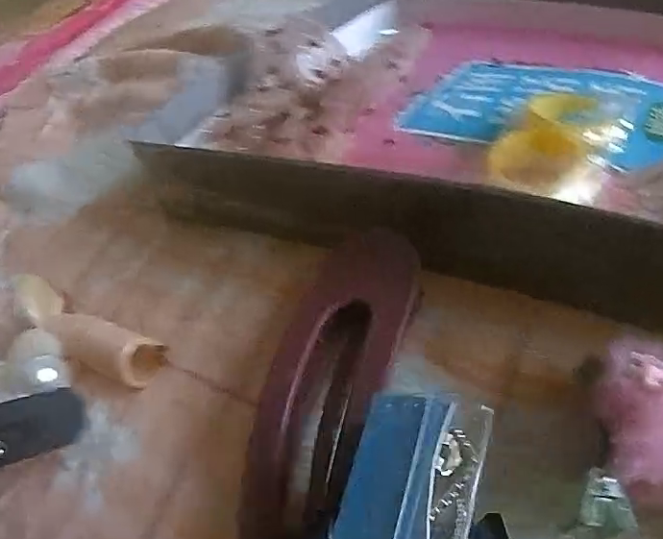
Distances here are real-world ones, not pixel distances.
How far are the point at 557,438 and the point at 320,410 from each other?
0.061m

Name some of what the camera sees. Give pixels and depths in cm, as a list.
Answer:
- maroon oval hair clip [332, 367]: 14.8 cm
- pink floor [564, 50]: 29.1 cm
- box wall [506, 254]: 16.0 cm

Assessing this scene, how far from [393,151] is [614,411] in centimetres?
15.7

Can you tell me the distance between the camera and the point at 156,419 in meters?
0.179

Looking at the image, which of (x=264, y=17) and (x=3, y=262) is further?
(x=264, y=17)

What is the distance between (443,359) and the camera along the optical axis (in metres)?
0.163

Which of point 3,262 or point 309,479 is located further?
point 3,262

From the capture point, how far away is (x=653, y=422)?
0.106m

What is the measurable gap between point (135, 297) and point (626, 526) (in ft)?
0.624

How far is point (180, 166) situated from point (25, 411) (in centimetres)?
10.8

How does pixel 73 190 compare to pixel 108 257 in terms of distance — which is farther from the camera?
pixel 73 190

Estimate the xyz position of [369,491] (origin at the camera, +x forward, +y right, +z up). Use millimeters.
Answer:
(98, 6, -39)

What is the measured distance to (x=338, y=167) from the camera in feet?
0.570

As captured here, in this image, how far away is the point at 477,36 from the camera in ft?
1.072

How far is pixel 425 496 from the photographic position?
92mm

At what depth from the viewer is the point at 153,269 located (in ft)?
0.764

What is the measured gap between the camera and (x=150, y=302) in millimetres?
219

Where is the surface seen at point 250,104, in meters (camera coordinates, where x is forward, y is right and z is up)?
(0.263, -0.038, 0.077)
